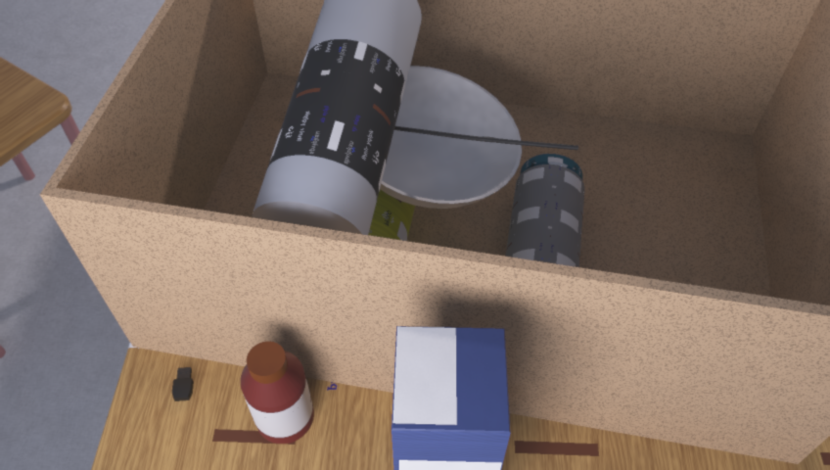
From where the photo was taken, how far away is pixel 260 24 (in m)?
0.877

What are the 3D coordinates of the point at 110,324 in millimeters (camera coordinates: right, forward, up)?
(-701, 1728, -206)

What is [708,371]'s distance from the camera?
54.7cm

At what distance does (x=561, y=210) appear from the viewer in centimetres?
71.3

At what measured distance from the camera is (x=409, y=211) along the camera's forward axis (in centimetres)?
72.8

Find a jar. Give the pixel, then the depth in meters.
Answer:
(547, 211), 0.709 meters

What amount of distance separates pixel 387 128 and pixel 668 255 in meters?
0.343

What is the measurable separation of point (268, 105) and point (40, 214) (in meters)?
1.294

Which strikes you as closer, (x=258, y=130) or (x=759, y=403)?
(x=759, y=403)

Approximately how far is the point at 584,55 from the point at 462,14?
5.59 inches

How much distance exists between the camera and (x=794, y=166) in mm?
725

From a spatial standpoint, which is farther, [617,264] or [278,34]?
[278,34]

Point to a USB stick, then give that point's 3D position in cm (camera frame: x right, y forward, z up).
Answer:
(183,385), at (-20.7, 67.1, -13.4)

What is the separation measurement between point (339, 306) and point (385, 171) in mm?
181

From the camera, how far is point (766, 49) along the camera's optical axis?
77.6 cm

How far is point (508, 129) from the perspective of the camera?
0.725 meters

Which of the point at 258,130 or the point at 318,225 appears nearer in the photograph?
the point at 318,225

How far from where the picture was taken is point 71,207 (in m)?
0.535

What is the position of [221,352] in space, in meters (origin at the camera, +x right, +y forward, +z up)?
(-0.174, 0.677, -0.105)
